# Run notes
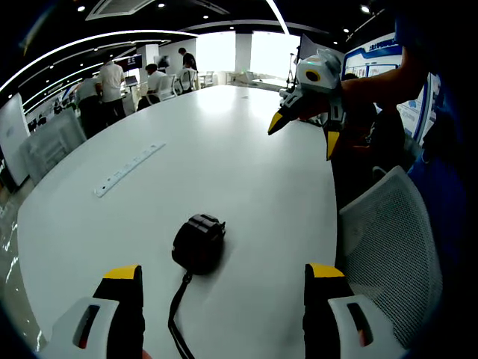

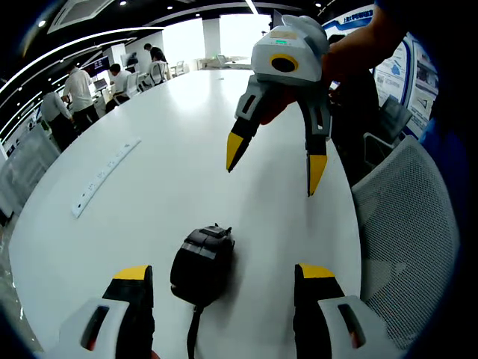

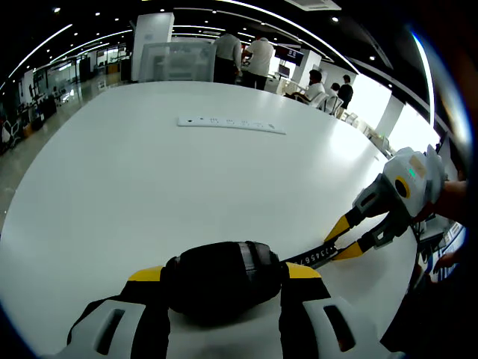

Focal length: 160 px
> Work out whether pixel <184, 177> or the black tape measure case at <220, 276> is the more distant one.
pixel <184, 177>
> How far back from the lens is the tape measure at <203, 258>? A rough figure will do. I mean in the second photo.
5 inches
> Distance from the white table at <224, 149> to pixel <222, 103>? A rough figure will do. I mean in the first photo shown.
24 inches
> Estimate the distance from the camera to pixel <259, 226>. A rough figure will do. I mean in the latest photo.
8 inches
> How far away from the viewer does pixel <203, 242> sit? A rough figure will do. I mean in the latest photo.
6 inches
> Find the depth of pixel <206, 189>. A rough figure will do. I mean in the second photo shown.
11 inches
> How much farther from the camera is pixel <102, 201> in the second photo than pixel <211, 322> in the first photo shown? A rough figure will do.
4 inches
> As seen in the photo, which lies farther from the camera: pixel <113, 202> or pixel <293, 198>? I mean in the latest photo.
pixel <293, 198>
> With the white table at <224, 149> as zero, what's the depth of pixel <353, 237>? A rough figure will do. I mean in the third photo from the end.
-9 inches
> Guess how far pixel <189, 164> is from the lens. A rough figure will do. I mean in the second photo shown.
12 inches
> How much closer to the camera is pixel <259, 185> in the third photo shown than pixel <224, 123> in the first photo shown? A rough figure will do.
16 inches
